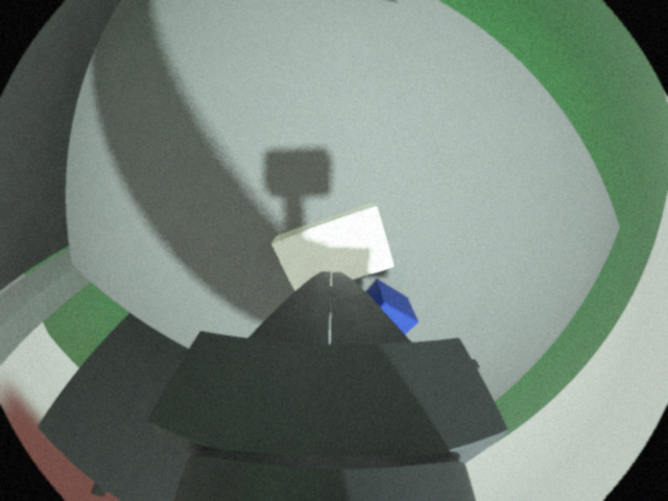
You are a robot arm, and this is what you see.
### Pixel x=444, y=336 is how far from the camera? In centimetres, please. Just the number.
24.7

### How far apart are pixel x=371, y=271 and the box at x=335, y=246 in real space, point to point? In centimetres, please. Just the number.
3.7

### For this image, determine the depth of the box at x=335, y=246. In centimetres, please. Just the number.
18.1

